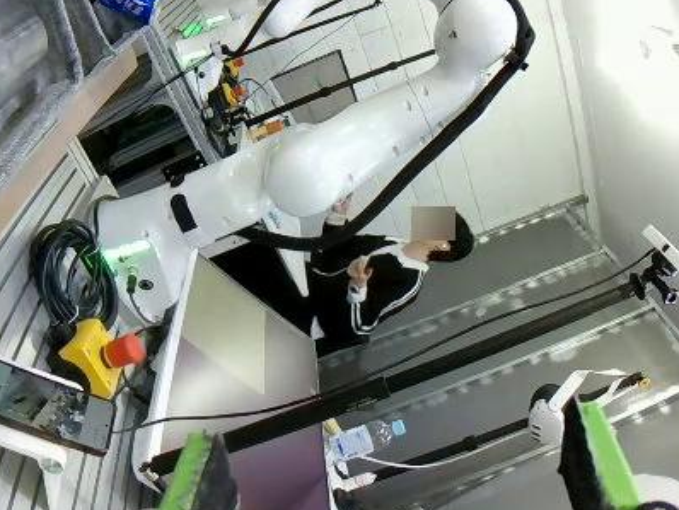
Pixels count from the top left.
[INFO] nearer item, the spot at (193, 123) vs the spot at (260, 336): spot at (260, 336)
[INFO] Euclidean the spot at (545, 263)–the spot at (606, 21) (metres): 1.60
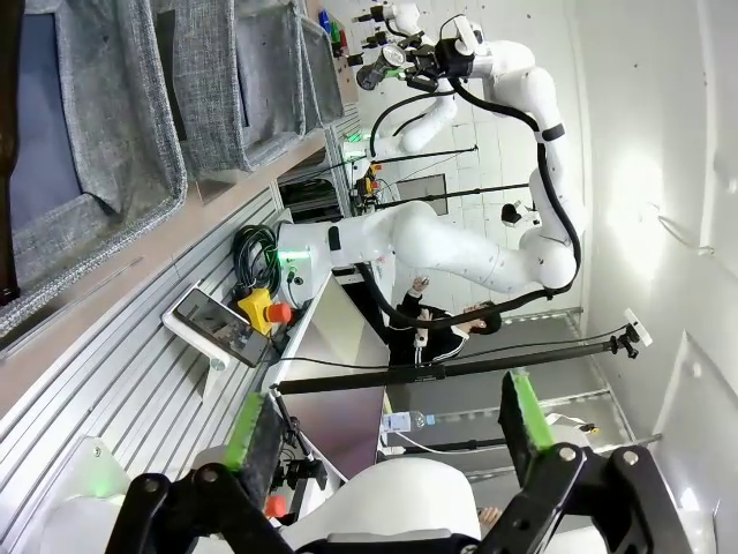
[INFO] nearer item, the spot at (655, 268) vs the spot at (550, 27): spot at (655, 268)
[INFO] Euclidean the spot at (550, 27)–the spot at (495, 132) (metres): 1.02
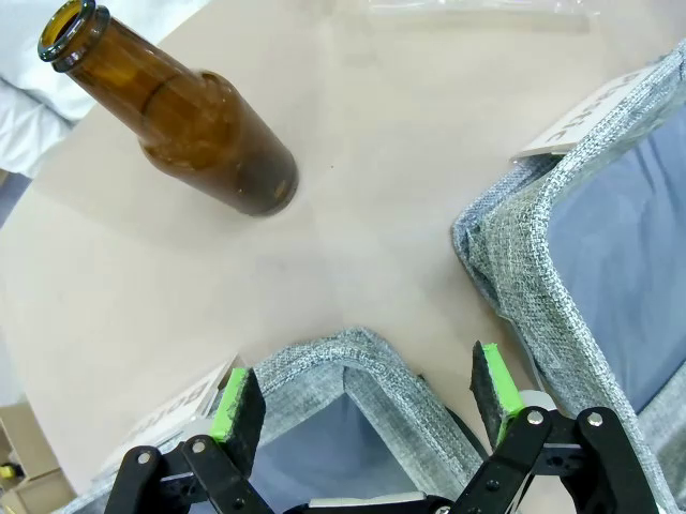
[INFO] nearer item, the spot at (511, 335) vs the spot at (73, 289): spot at (511, 335)
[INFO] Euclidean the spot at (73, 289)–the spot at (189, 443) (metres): 0.28
